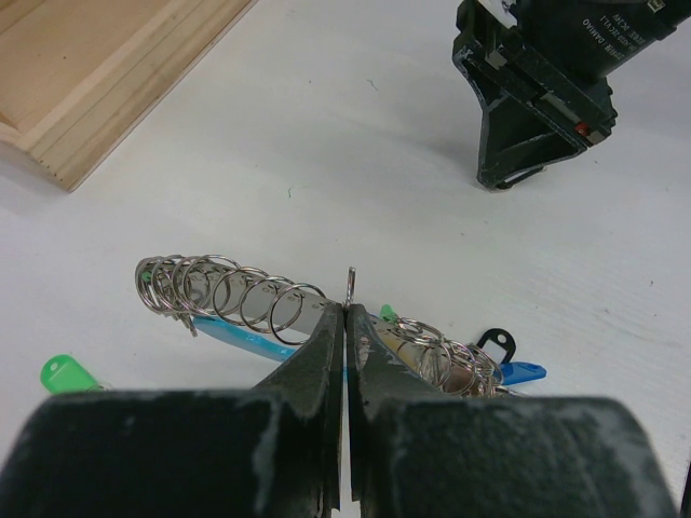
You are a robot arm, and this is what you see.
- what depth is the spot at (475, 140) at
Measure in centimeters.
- 34.6 cm
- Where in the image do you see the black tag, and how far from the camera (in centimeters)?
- (498, 340), 26.9 cm
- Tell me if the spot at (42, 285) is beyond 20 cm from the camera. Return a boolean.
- true
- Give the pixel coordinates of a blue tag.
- (520, 375)
